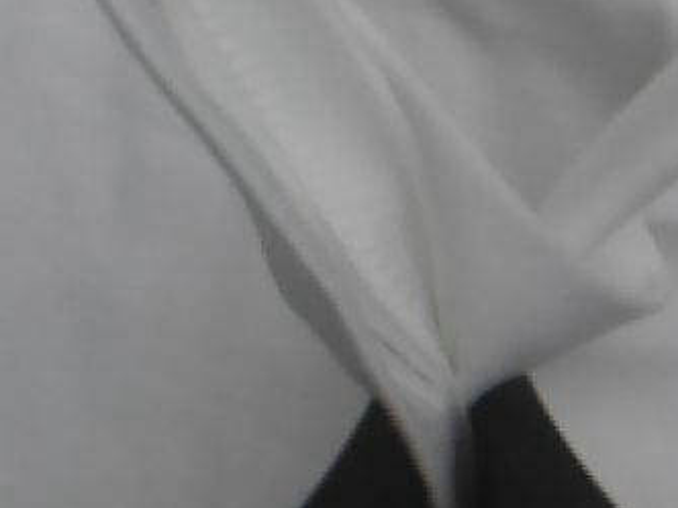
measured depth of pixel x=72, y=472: 23.2 centimetres
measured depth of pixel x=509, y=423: 10.3 centimetres
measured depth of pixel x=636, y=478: 19.5 centimetres
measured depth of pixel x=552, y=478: 9.2 centimetres
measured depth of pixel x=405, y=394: 11.1 centimetres
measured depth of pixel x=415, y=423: 10.4 centimetres
